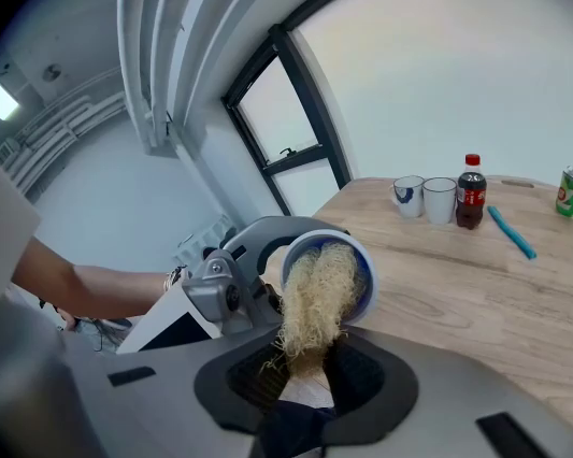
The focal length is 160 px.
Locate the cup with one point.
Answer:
(362, 281)

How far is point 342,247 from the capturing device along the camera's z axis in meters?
0.110

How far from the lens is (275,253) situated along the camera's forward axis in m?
0.540

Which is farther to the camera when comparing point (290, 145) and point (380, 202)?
point (290, 145)

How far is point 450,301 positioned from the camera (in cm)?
16.0

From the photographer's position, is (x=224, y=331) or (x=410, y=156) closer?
(x=224, y=331)

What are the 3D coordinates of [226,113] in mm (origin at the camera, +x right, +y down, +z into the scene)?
(-617, -1144, 1427)

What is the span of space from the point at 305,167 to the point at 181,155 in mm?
1551

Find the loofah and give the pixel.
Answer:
(312, 287)

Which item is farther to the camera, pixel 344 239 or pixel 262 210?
pixel 262 210

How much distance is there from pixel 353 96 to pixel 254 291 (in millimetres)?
1084

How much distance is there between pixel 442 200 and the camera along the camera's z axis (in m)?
0.248

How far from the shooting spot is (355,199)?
57.7 centimetres

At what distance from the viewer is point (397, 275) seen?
0.254m

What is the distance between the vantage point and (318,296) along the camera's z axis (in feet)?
0.301

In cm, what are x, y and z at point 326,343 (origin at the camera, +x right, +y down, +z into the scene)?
(2.1, 6.4, 7.6)

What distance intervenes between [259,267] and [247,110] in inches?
66.39

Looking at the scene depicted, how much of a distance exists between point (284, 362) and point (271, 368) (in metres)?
0.011

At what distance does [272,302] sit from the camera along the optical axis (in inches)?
5.19
